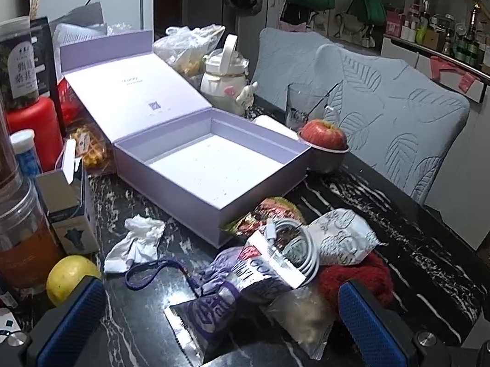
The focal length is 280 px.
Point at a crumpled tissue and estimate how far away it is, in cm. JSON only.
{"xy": [135, 242], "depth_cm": 31.4}
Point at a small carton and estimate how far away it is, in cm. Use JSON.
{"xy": [68, 207], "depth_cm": 26.4}
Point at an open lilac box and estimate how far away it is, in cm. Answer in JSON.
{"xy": [216, 166], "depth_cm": 46.7}
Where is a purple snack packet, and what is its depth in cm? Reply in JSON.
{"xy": [221, 302], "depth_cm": 21.4}
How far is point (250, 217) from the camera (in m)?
0.312
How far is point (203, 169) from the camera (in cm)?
45.9
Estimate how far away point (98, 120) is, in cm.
42.0
